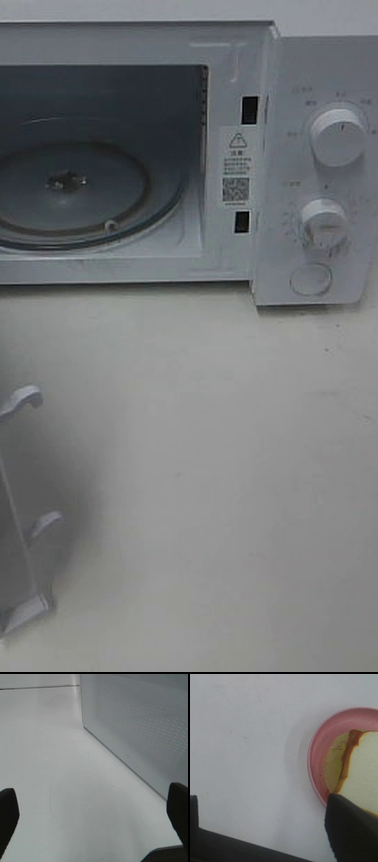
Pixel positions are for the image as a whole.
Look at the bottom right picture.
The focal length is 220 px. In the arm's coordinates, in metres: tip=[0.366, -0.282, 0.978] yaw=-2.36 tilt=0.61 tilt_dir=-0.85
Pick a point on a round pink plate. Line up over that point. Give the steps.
Round pink plate: pixel (314, 744)
Going straight down, the gripper lands at: (252, 808)
Offset right in the picture ≈ 0.106 m
Offset up in the picture ≈ 0.107 m
Picture right, in the arm's axes = (cos(yaw), sin(yaw)) = (cos(-2.36), sin(-2.36)) = (-0.710, -0.704)
Picture up, in the arm's axes = (-sin(yaw), cos(yaw)) = (0.704, -0.710)
Move = offset right × picture right + offset up × picture up = 0.106 × (-0.710, -0.704) + 0.107 × (0.704, -0.710) = (0.000, -0.151) m
Goal = tip + move = (0.366, -0.282) + (0.000, -0.151) = (0.366, -0.433) m
Distance to move = √(0.000² + (-0.151)²) = 0.151 m
Lined up to begin with (within 0.02 m)? 0.151 ≥ 0.02, so no
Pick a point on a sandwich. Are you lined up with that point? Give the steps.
Sandwich: pixel (371, 775)
Going straight down, the gripper lands at: (252, 808)
Offset right in the picture ≈ 0.175 m
Offset up in the picture ≈ 0.049 m
Picture right, in the arm's axes = (cos(yaw), sin(yaw)) = (cos(-2.36), sin(-2.36)) = (-0.710, -0.704)
Picture up, in the arm's axes = (-sin(yaw), cos(yaw)) = (0.704, -0.710)
Move = offset right × picture right + offset up × picture up = 0.175 × (-0.710, -0.704) + 0.049 × (0.704, -0.710) = (-0.090, -0.158) m
Goal = tip + move = (0.366, -0.282) + (-0.090, -0.158) = (0.276, -0.440) m
Distance to move = √((-0.090)² + (-0.158)²) = 0.182 m
Lined up (within 0.02 m)? 0.182 ≥ 0.02, so no
